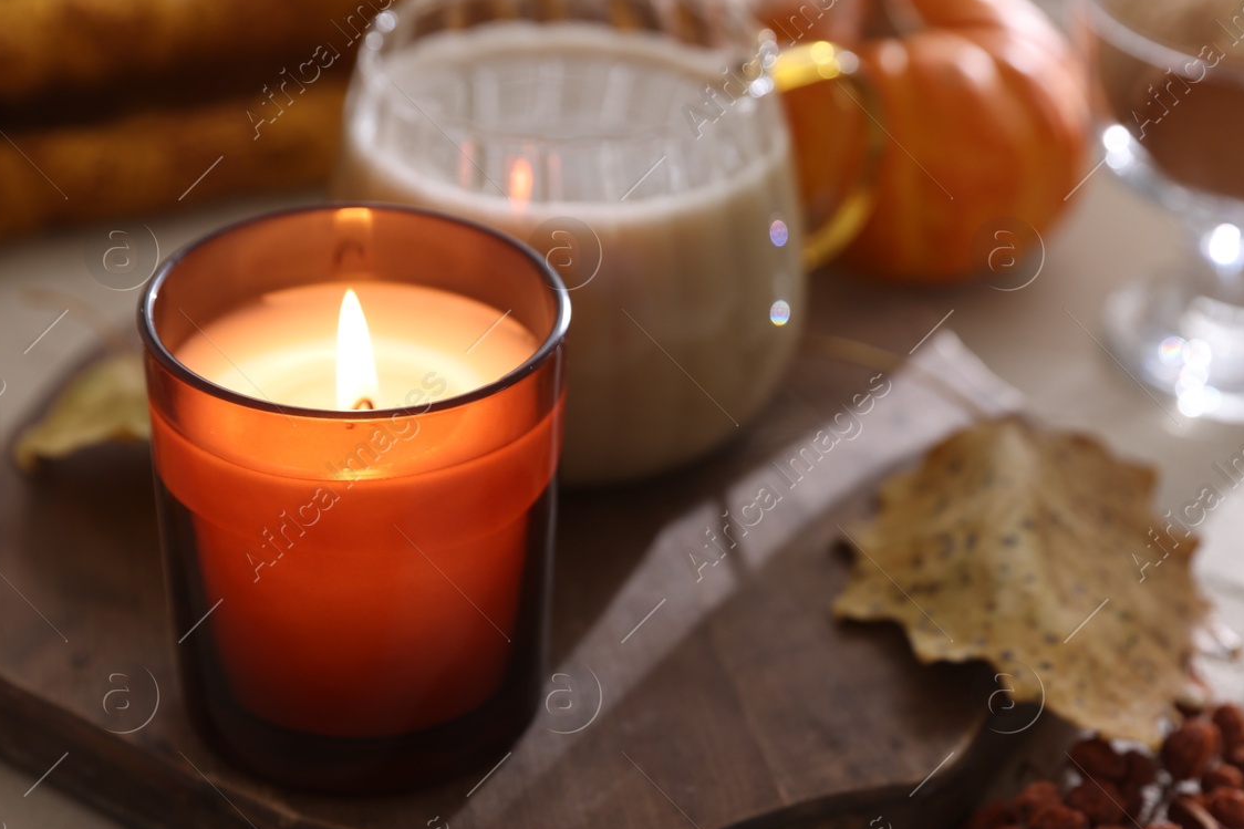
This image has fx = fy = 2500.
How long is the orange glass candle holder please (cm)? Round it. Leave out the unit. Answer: 9
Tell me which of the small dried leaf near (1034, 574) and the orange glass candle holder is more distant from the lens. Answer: small dried leaf
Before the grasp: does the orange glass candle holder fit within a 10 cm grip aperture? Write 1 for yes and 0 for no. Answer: 1
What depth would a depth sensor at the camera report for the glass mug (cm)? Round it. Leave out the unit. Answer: 45
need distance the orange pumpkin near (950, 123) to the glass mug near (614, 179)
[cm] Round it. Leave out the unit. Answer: 15
